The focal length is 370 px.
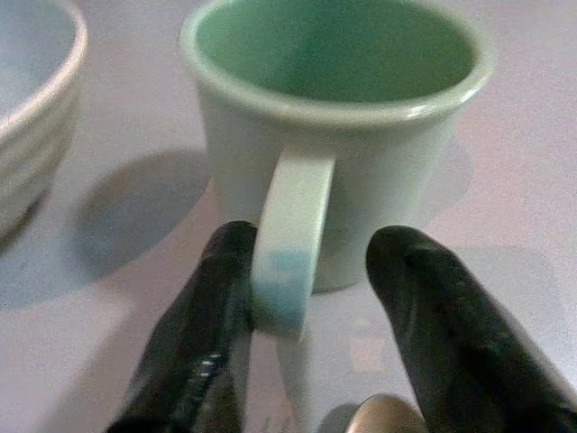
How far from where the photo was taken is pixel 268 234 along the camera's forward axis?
0.238 ft

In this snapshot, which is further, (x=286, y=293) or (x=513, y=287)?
(x=513, y=287)

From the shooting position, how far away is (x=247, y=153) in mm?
92

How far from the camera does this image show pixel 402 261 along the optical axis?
0.08 m

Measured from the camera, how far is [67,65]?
0.11 meters

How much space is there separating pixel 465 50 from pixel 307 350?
0.10 metres

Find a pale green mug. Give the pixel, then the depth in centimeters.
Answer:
(338,134), 7.6 centimeters

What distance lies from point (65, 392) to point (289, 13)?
5.56 inches

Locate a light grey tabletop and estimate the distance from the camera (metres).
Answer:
[505,261], 0.139 metres

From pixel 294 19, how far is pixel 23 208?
4.72 inches

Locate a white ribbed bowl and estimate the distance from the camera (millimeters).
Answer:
(32, 134), 106 millimeters

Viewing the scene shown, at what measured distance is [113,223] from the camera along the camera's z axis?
0.14m

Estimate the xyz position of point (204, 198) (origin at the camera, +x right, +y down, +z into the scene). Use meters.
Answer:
(-0.035, -0.006, 0.153)

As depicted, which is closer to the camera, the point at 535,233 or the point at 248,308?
the point at 248,308

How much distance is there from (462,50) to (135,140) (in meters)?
0.14

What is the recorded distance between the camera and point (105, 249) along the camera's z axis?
0.14 metres

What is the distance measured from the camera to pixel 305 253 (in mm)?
71

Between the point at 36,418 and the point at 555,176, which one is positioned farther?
the point at 555,176

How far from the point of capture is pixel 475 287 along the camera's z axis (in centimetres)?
6.8

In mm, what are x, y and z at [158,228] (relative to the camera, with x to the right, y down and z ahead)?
(-51, 6, 143)
